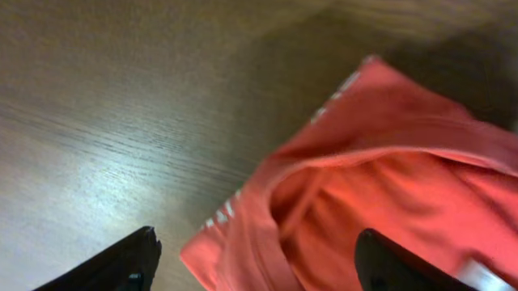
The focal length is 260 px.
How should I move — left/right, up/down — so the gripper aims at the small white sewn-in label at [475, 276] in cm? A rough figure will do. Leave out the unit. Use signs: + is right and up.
[+12, -5]
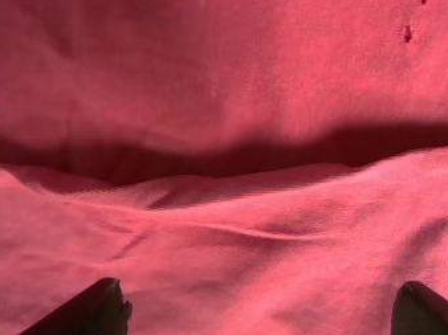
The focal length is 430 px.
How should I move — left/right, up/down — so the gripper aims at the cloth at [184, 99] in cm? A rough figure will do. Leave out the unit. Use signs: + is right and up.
[-3, +2]
